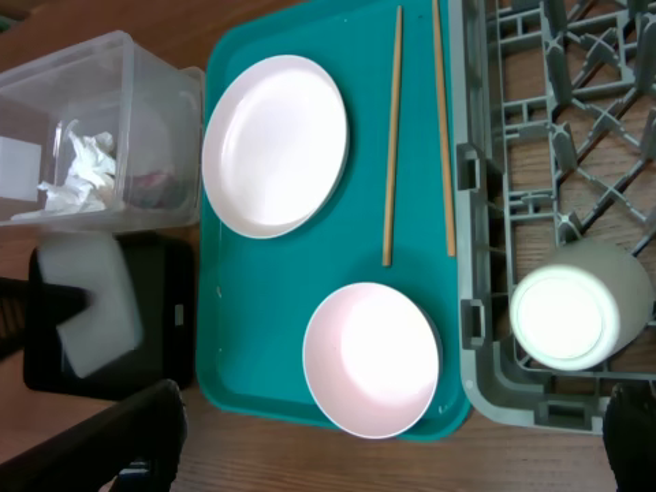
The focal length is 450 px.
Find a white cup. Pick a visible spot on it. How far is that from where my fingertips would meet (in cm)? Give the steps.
Where the fingertips would meet: at (391, 407), depth ≈ 9.5 cm
White cup: at (582, 301), depth ≈ 22.2 cm
Ahead = object depth − fingertip depth = 22.2 − 9.5 = 12.7 cm
Right of the fingertips ≈ 9.6 cm
Down from the fingertips ≈ -0.6 cm
Distance = √(ahead² + right² + down²) = √(12.7² + 9.6² + (-0.6)²) = 15.9 cm
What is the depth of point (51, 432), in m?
0.601
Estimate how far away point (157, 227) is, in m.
0.521
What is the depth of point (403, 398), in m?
0.364
